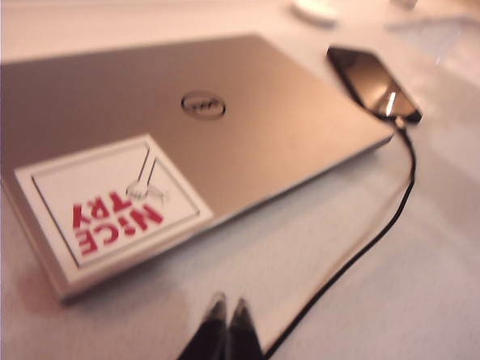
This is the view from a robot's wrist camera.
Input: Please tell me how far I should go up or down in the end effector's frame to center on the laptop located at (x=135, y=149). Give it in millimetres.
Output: The TCP, moving up or down in the end effector's frame to center on the laptop located at (x=135, y=149), needs to go 41 millimetres down.
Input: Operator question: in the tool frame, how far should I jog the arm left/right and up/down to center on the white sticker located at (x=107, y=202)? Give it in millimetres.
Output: You'd move 92 millimetres to the left and 53 millimetres down.
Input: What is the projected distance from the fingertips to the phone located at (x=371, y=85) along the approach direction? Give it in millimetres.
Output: 406 millimetres forward.
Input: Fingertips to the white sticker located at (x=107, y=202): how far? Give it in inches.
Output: It's 6.5 inches.
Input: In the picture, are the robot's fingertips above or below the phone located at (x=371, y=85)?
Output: In the picture, the robot's fingertips are below the phone located at (x=371, y=85).
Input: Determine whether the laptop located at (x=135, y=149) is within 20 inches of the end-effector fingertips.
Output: yes
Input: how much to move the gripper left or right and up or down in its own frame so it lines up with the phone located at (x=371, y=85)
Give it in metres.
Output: To line the gripper up with the phone located at (x=371, y=85) in its own frame, it should move 0.142 metres to the right and 0.060 metres down.
